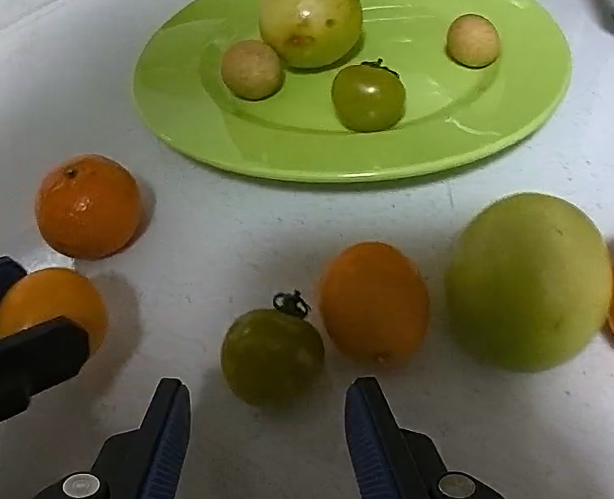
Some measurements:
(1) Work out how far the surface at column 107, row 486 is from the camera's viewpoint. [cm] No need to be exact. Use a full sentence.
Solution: From where the picture was taken, the surface at column 107, row 486 is about 7 centimetres away.
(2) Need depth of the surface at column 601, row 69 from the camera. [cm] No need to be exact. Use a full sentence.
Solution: Measured from the camera, the surface at column 601, row 69 is 23 centimetres away.
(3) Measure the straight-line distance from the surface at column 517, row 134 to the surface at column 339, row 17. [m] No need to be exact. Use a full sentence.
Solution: The segment joining the surface at column 517, row 134 and the surface at column 339, row 17 has a length of 0.10 metres.
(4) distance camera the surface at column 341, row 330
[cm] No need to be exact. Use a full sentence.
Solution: Along the camera's viewing axis, the surface at column 341, row 330 is 13 centimetres out.
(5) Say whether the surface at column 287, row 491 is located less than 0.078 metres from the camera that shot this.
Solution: nope
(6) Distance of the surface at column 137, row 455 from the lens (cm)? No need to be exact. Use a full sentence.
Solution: Relative to the camera, the surface at column 137, row 455 sits at a depth of 9 centimetres.
